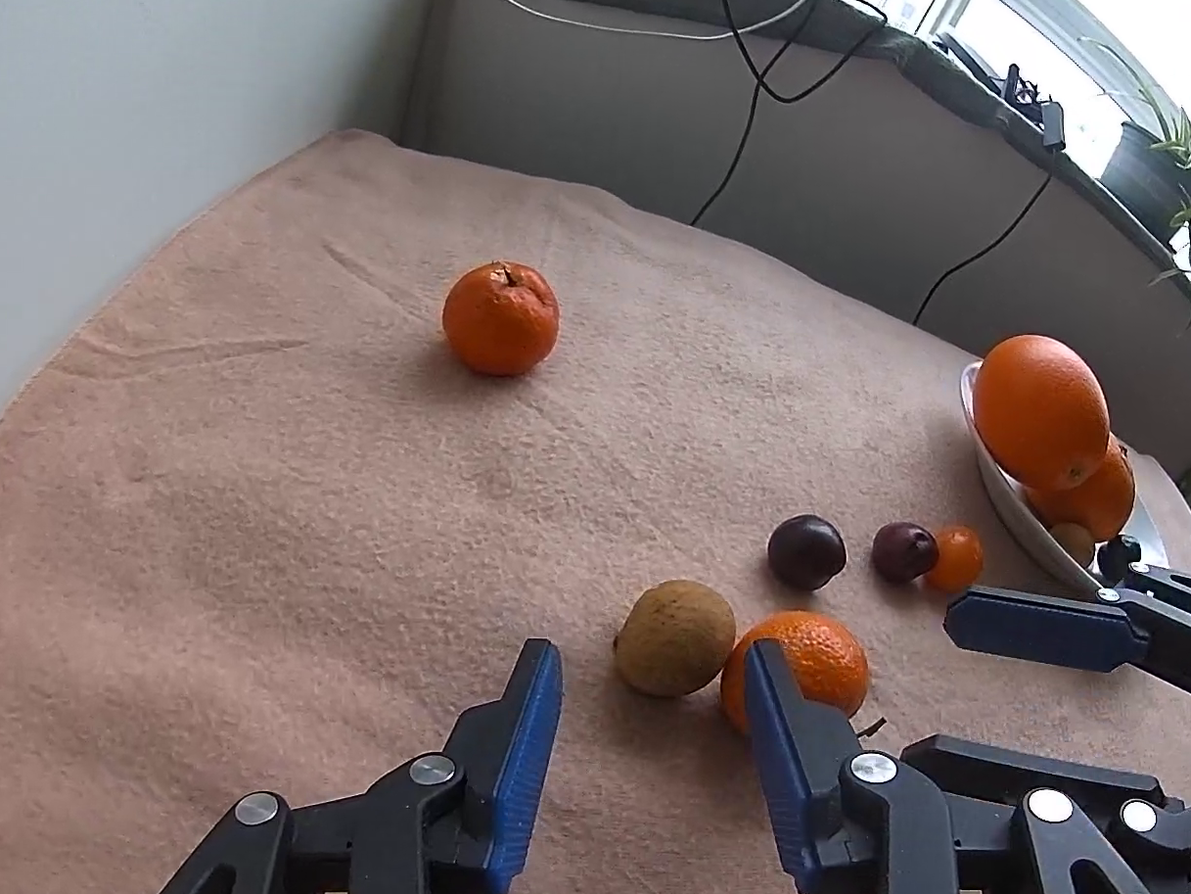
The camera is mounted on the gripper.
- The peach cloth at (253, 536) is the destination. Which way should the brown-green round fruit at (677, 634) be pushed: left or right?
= left
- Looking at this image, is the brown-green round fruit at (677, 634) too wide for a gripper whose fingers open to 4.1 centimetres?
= nope
